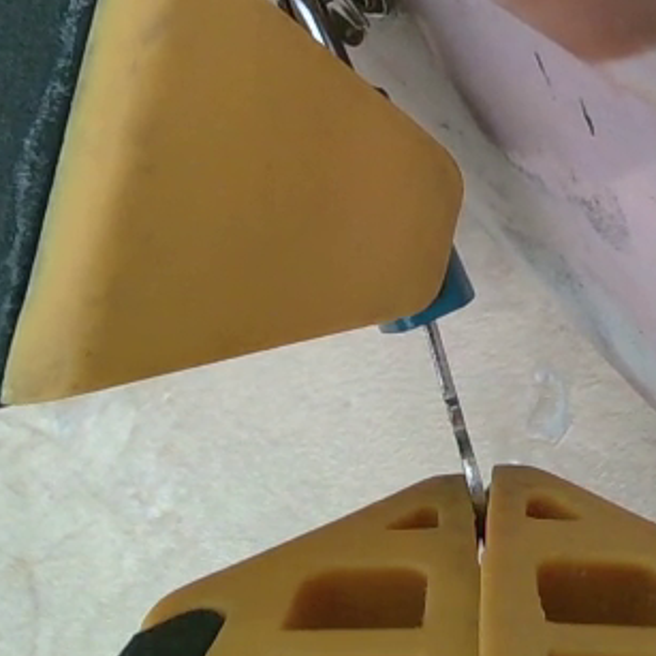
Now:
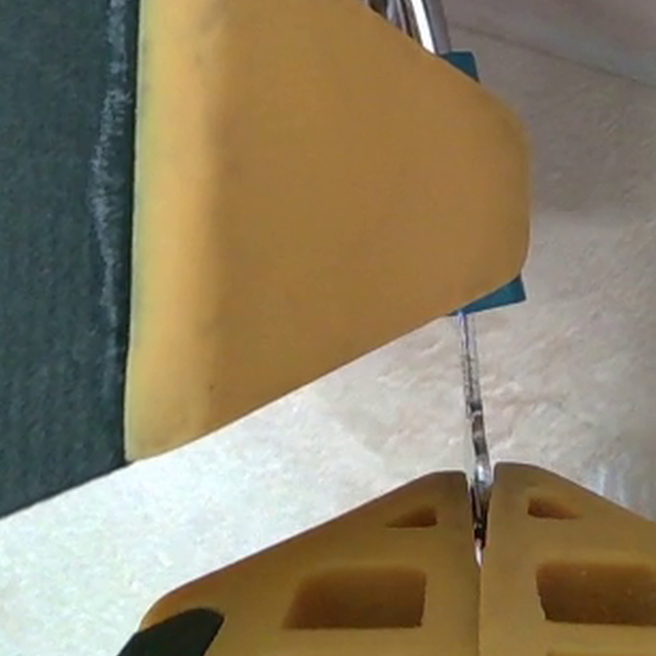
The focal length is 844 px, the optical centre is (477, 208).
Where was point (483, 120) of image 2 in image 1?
moved
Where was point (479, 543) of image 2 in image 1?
on the gripper
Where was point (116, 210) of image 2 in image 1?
moved
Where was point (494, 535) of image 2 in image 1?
on the gripper
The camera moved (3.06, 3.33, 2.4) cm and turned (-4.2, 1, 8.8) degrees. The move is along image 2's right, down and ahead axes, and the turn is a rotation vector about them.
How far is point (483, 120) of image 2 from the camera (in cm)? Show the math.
Same point in image 1: it moved, so can't triangulate
Depth by eye: about 7.4 cm
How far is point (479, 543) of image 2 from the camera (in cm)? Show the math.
Same point in image 1: it moves with the camera, so can't triangulate
Depth by eye: about 7.7 cm
